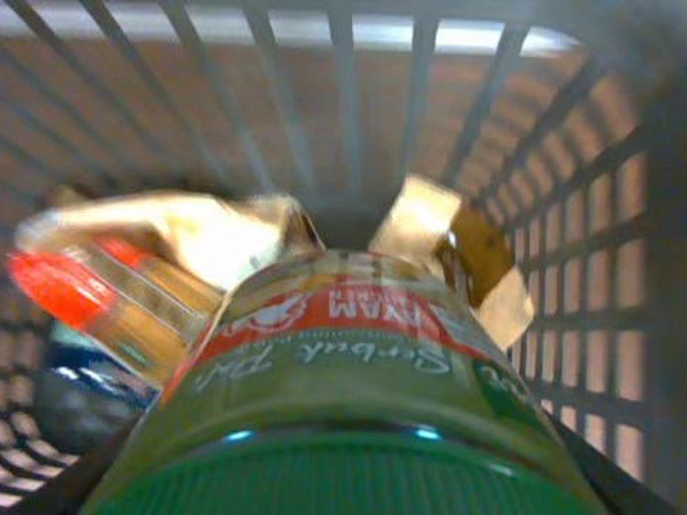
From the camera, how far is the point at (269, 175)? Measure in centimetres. 35.9
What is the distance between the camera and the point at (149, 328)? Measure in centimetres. 29.7
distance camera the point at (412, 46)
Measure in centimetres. 20.7
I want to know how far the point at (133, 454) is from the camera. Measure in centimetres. 6.2
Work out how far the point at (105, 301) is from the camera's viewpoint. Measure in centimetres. 29.7
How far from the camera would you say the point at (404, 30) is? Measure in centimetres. 19.7
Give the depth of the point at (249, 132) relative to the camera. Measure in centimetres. 30.0
